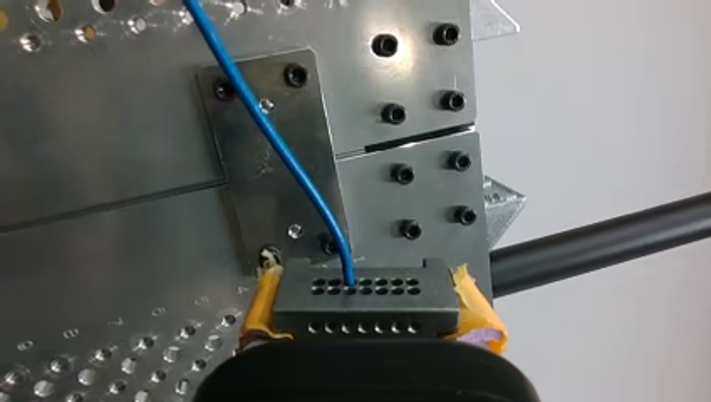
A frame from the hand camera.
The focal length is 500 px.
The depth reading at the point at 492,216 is 282 mm.
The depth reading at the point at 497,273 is 311 mm.
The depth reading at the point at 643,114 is 318 mm.
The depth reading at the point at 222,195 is 230 mm.
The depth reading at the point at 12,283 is 221 mm.
